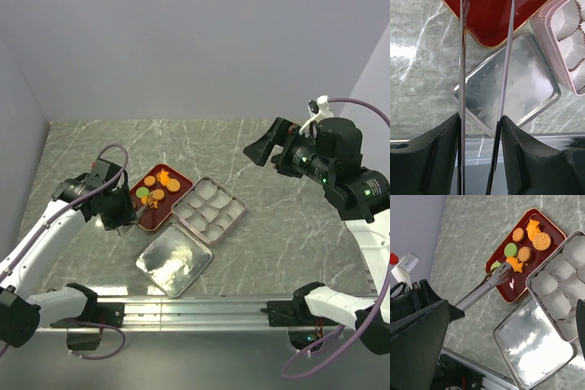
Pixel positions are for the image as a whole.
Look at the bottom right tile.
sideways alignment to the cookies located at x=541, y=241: 2.4 inches right
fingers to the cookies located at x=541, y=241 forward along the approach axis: 14.0 inches
